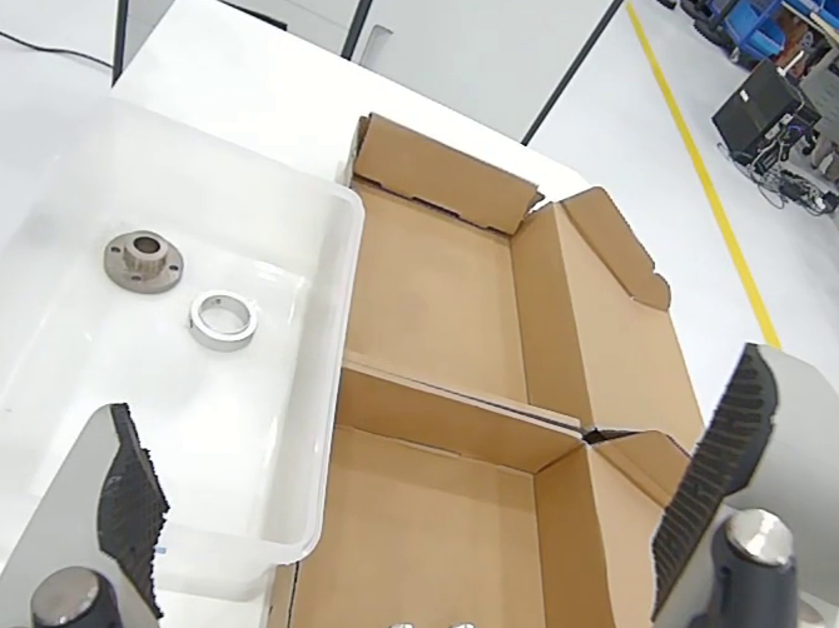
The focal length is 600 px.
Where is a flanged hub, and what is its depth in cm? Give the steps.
Pixel: (147, 257)
Edges: (144, 232), (144, 293)
Apparent size = 293 - 232 = 61 px
Physical size ≈ 4.7 cm
Depth = focal length * physical size / apparent size = 600 * 4.7 / 61 = 46.2 cm
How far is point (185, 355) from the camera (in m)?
0.44
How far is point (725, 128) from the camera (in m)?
3.69
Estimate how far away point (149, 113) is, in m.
0.41
